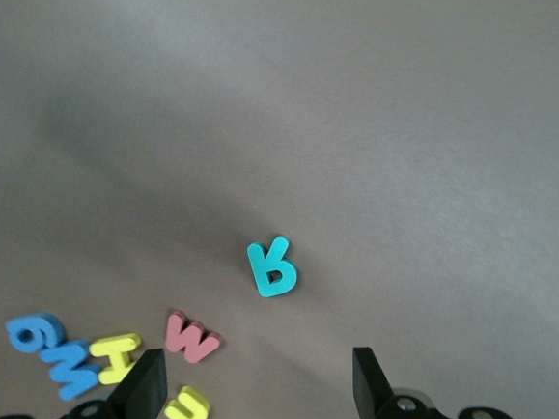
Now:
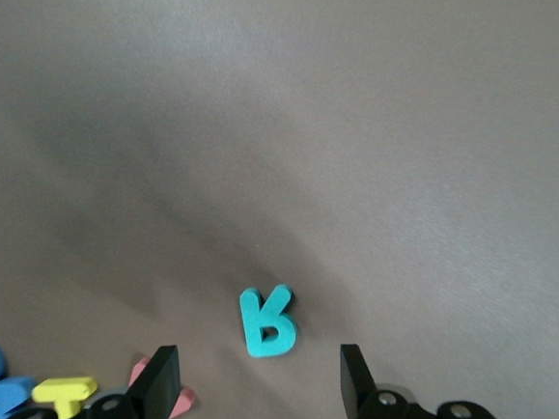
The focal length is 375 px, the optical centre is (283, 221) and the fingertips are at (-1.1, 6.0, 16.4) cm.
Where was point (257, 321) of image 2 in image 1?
[263, 268]
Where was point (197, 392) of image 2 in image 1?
[222, 334]
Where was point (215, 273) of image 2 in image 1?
[225, 232]
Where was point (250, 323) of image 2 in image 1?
[258, 270]
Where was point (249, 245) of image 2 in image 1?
[249, 206]
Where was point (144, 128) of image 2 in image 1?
[150, 121]
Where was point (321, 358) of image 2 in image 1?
[320, 294]
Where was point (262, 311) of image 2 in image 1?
[267, 259]
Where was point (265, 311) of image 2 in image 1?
[269, 258]
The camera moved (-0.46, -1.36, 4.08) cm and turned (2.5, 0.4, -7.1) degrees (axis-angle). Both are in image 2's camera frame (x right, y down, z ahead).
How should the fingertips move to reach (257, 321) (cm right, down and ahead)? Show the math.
In image 1: (263, 268)
Lens distortion: small
Corrected for the turn = (263, 268) rotated by (-2.5, -0.4, 7.1) degrees = (254, 282)
Disparity in y = 282 - 321 = -39 px
Pixels from centre = 282 - 221 = 61 px
Depth = (focal length * move down - pixels from centre * move ahead) / disparity = (375 * (-1.36) - 61 * 4.08) / (-39) = (-510 - 248.88) / (-39) = -758.88 / (-39) = 19.5 cm
Right of the camera = (x - centre x) * depth / focal length = (257 - 283) * 19.5 / 375 = -1.4 cm
Down from the camera = (y - centre y) * depth / focal length = (321 - 221) * 19.5 / 375 = 5.2 cm
Offset = (right, down, depth) - fingertips = (-1.4, 5.2, 19.5) - (-1.1, 6.0, 16.4) = (-0.3, -0.8, 3.1) cm
Is that point where the fingertips would close? no
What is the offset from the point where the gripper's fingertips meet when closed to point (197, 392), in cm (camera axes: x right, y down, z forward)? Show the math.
In image 1: (222, 334)
Lens distortion: small
Corrected for the turn = (222, 334) rotated by (-2.5, -0.4, 7.1) degrees = (204, 343)
Disparity in y = 343 - 392 = -49 px
Pixels from centre = 343 - 221 = 122 px
Depth = (focal length * move down - pixels from centre * move ahead) / disparity = (375 * (-1.36) - 122 * 4.08) / (-49) = (-510 - 497.76) / (-49) = -1007.76 / (-49) = 20.6 cm
Right of the camera = (x - centre x) * depth / focal length = (197 - 283) * 20.6 / 375 = -4.7 cm
Down from the camera = (y - centre y) * depth / focal length = (392 - 221) * 20.6 / 375 = 9.4 cm
Offset = (right, down, depth) - fingertips = (-4.7, 9.4, 20.6) - (-1.1, 6.0, 16.4) = (-3.6, 3.4, 4.2) cm
Is that point where the fingertips would close? no
